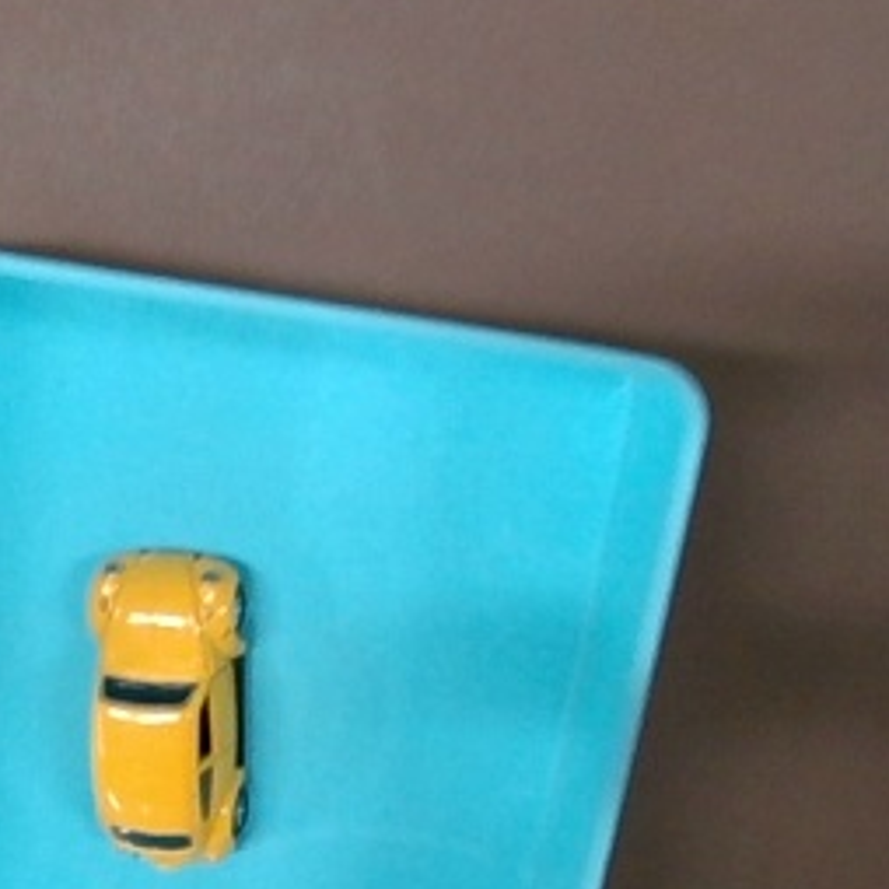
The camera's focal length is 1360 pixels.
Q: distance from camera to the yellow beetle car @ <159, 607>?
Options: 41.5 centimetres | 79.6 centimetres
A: 41.5 centimetres
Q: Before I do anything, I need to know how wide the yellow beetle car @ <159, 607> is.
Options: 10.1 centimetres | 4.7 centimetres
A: 4.7 centimetres
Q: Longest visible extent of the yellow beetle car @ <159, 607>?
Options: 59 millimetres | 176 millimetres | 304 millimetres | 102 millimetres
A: 102 millimetres
